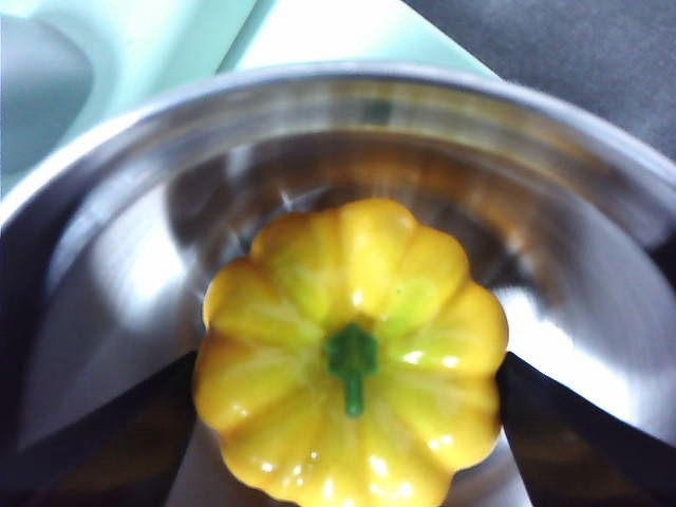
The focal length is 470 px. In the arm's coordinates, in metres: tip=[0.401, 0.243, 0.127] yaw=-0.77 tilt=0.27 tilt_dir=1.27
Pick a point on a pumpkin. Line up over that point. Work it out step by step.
Pumpkin: pixel (354, 349)
Going straight down, the gripper lands at: (350, 366)
Gap right in the picture ≈ 0.002 m
Gap up in the picture ≈ 0.011 m
Picture right, in the arm's axes = (cos(yaw), sin(yaw)) = (cos(-0.77), sin(-0.77)) = (0.718, -0.696)
Picture up, in the arm's axes = (-sin(yaw), cos(yaw)) = (0.696, 0.718)
Move = gap right × picture right + gap up × picture up = 0.002 × (0.718, -0.696) + 0.011 × (0.696, 0.718) = (0.009, 0.007) m
New position = tip + move = (0.401, 0.243) + (0.009, 0.007) = (0.410, 0.250) m
Length of the move = √(0.009² + 0.007²) = 0.011 m
Lined up before moving (within 0.02 m)? 0.011 < 0.02, so yes
